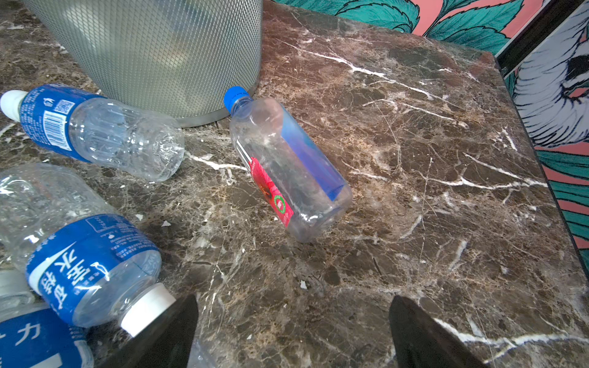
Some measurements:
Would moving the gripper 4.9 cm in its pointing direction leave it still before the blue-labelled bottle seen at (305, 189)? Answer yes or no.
yes

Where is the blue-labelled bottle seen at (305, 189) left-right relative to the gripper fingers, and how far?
0.013 m to the right

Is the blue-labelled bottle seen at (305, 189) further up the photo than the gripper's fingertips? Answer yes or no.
yes

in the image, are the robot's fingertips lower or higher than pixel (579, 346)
higher

